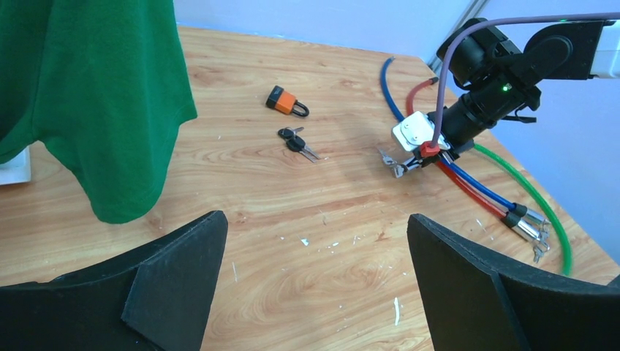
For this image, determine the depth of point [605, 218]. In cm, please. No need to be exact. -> 68 centimeters
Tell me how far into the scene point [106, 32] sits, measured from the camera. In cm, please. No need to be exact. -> 16 centimeters
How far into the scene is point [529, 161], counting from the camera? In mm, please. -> 793 millimeters
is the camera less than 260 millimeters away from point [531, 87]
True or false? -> false
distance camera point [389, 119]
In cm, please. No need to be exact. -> 65 centimeters
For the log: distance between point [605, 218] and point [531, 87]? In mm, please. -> 512 millimeters
